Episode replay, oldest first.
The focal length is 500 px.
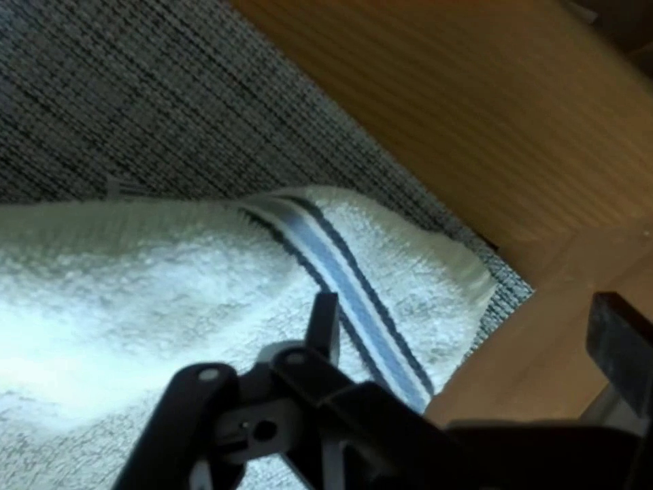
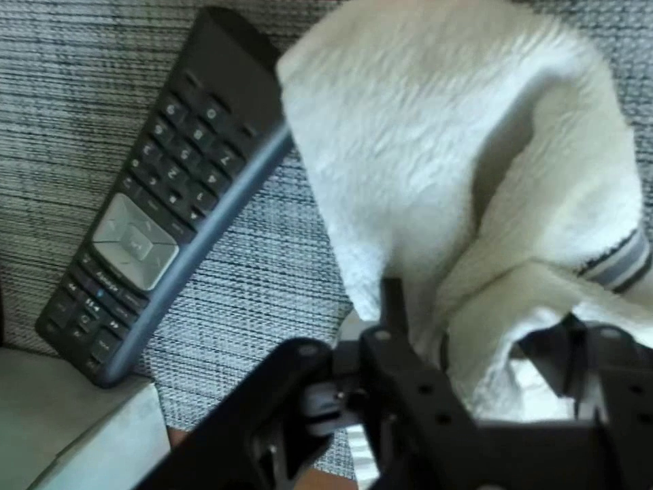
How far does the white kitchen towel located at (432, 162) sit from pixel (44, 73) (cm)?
19.3 cm
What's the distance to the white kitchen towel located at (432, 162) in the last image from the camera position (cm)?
14.2 cm
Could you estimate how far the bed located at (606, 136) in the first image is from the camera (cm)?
17.7 cm
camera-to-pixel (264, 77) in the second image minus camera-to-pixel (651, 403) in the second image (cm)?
8.7 cm
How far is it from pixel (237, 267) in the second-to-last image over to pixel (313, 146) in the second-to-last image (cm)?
5.1 cm
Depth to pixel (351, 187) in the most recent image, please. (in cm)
15.2 cm
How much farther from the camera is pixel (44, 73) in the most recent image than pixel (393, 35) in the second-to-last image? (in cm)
6.8 cm
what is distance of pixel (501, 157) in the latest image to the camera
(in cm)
14.2 cm
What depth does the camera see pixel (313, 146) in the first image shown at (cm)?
18.2 cm
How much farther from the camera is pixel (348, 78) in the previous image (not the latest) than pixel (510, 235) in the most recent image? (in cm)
3.8 cm
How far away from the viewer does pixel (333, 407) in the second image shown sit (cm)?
11.7 cm
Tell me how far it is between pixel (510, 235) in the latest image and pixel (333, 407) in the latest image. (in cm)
6.8 cm
